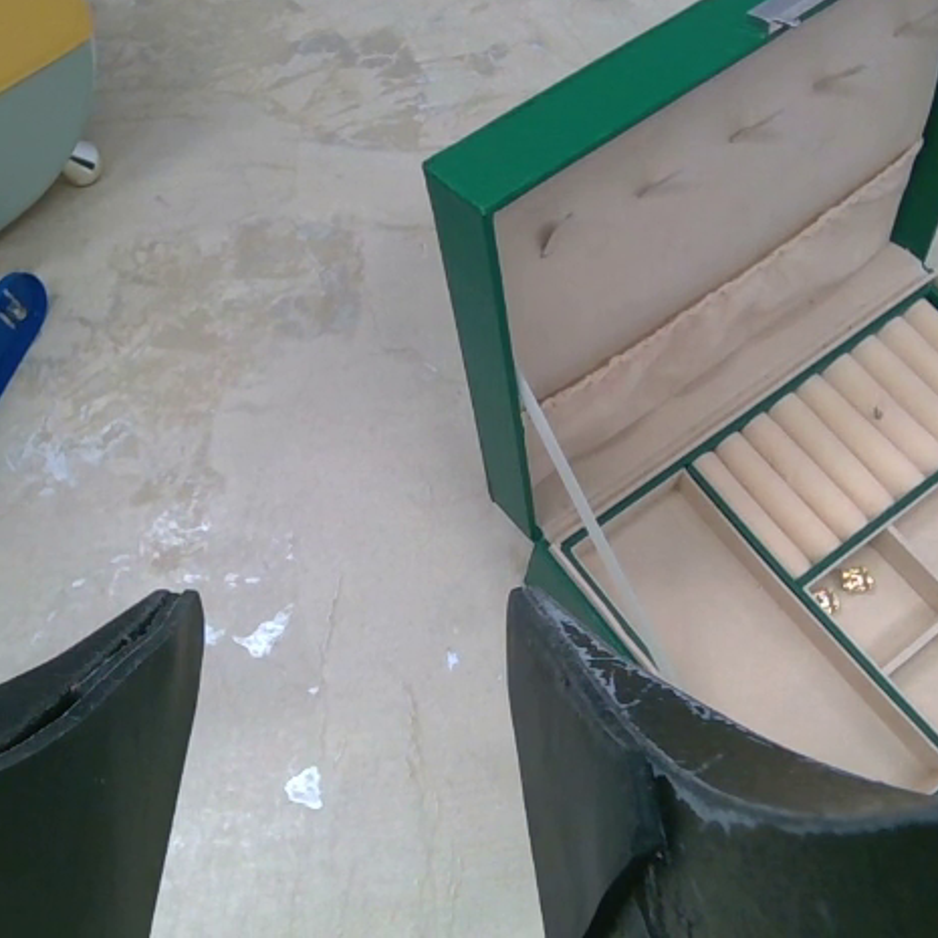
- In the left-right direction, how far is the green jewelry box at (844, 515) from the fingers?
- 0.190 m right to line up with the green jewelry box at (844, 515).
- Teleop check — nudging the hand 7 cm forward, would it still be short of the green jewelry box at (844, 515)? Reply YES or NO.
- YES
